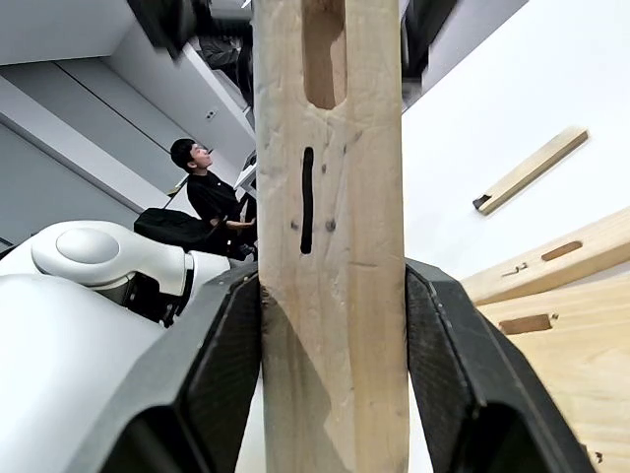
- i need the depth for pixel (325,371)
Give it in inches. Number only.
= 3.2
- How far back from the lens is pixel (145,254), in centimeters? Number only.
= 31.1
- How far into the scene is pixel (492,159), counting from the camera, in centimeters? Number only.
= 41.0
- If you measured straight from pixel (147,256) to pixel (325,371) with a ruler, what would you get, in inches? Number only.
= 11.7
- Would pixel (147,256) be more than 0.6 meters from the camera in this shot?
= No.
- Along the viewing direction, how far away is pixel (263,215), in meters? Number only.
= 0.084
